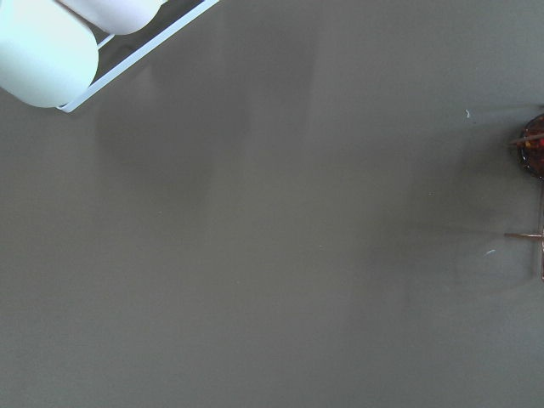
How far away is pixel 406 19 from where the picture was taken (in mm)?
384

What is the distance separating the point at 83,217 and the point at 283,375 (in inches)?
9.51

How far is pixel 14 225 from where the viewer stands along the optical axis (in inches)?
14.52

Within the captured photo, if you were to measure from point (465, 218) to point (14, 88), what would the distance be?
393 millimetres

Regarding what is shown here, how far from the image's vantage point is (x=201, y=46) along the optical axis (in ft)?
1.235

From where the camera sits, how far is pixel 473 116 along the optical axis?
38.6 cm

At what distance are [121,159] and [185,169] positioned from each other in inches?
2.41

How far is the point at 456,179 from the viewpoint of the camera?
385 mm

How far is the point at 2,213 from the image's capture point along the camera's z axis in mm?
369

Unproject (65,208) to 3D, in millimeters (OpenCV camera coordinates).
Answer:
(-195, 2, 371)

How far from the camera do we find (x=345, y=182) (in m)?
0.381

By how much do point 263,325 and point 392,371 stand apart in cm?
13.3

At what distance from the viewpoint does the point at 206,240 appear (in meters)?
0.376

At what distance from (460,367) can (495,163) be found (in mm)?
202

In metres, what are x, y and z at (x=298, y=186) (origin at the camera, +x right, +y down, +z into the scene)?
(0.025, -0.019, 0.379)

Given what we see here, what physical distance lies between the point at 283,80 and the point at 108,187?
0.195 metres

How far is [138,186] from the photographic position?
0.374 meters

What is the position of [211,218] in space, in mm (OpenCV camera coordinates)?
(-58, 12, 376)
